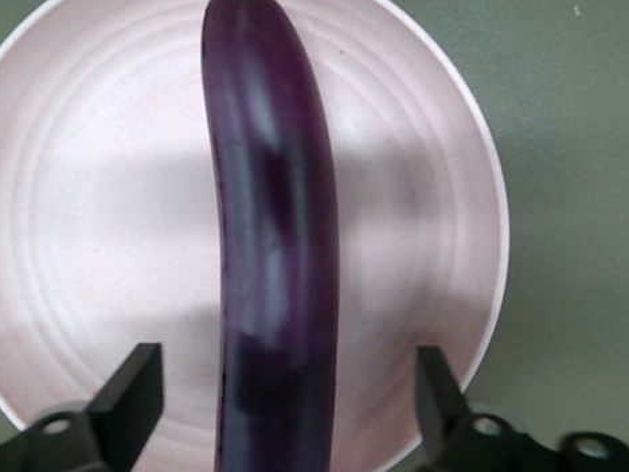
The gripper should point straight at the pink plate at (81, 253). How far must it move in each in-plane direction? Give it in inches. Number only. Use signs: + is right and down.
Answer: [-3.2, -1.0]
In the wrist view, how should the gripper be shifted to sit in line with the eggplant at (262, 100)? Give it in inches. Number only. Use signs: + is right and down.
Answer: [-0.3, -3.2]
What forward advance puts the fingertips level with the pink plate? Give it in inches. Number only.
Answer: 1.4
